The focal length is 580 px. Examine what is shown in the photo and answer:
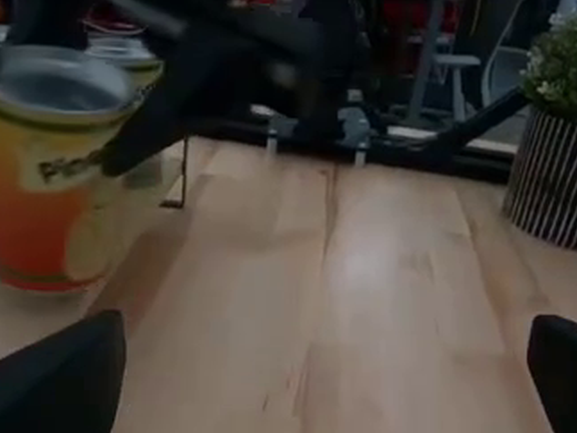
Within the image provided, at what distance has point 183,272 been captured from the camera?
17.02 inches

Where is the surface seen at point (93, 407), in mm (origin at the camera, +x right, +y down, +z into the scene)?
(-30, 30, 89)

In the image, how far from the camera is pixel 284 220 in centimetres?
53.7

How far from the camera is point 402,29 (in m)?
2.896

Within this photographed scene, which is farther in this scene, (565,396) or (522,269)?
(522,269)

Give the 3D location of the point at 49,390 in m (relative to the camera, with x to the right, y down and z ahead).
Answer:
(-0.031, 0.023, 0.074)

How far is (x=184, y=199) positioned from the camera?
54.7 centimetres

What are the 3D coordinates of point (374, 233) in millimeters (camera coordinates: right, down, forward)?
(79, 16, 537)

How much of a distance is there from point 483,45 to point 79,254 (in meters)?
3.223

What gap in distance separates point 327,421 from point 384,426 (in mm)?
32

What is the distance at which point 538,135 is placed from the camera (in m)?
0.558

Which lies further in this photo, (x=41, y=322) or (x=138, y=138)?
(x=41, y=322)

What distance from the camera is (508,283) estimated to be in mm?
484

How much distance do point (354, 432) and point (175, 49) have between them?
0.709ft

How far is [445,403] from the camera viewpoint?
0.340 metres

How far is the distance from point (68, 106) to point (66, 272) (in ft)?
0.258

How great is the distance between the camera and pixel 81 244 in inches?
10.86

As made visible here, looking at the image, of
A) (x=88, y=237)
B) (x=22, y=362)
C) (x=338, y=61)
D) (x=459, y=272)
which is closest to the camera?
(x=22, y=362)

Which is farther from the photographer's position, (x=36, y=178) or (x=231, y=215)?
(x=231, y=215)

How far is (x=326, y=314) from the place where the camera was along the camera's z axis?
1.339ft

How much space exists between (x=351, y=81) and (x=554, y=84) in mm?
249

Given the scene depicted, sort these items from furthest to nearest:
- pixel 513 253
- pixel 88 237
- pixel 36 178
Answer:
pixel 513 253
pixel 88 237
pixel 36 178

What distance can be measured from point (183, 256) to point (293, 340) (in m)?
0.126
